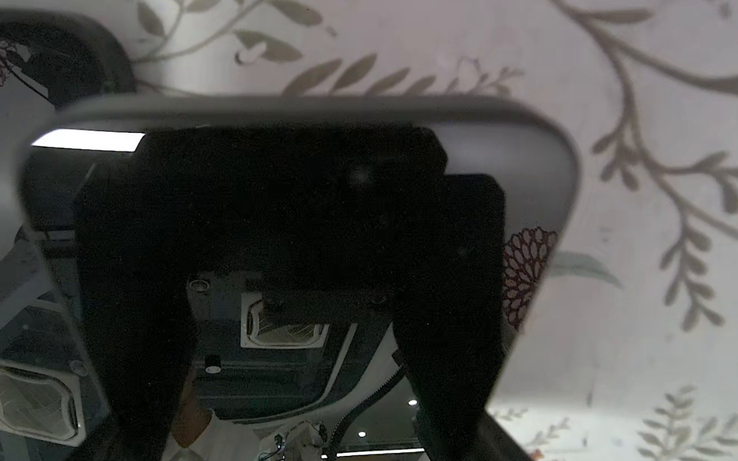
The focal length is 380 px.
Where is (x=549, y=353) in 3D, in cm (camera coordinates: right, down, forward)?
(4.3, 2.8, 10.5)

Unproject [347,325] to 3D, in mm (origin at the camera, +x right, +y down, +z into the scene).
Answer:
(-6, 20, 88)

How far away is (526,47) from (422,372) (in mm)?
65

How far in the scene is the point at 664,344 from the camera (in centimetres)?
10.5

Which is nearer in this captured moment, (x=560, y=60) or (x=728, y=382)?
(x=560, y=60)

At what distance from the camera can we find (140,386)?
0.07 m

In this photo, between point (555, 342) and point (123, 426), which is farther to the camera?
point (555, 342)

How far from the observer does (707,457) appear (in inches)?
4.80

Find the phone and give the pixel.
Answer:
(290, 195)

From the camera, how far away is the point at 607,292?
0.10 m

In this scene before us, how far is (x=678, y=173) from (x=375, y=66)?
6.4 cm

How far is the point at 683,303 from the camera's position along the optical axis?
0.10 metres

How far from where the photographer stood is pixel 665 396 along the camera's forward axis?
0.369 feet

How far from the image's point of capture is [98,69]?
59mm

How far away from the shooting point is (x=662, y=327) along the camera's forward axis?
0.339 feet

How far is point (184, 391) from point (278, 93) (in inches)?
2.86

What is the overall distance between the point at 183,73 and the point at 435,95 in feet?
0.17

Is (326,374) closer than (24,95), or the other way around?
(24,95)
